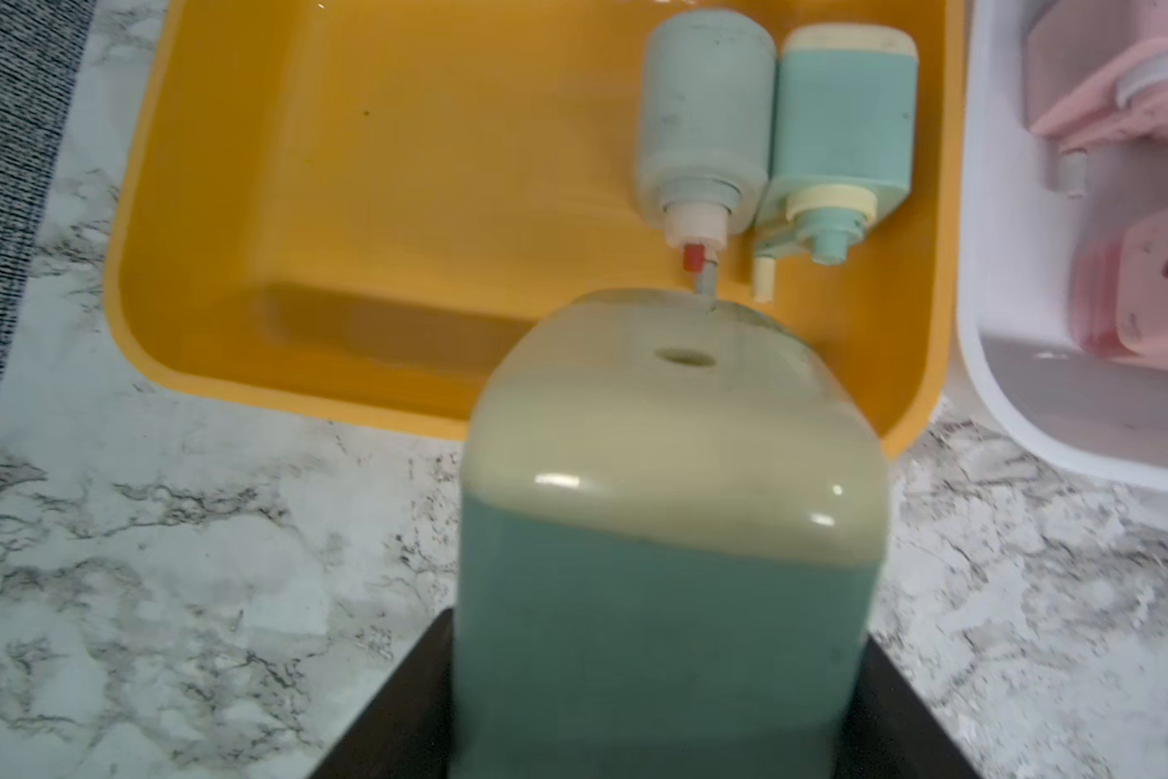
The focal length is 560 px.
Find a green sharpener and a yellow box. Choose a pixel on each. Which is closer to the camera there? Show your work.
Green sharpener: at (669, 496), depth ≈ 6.1 cm
Yellow box: at (174, 146), depth ≈ 26.5 cm
Compare the depths: 6.1 < 26.5
Answer: green sharpener
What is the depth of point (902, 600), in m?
0.261
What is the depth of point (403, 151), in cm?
30.8
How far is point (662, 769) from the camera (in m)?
0.065
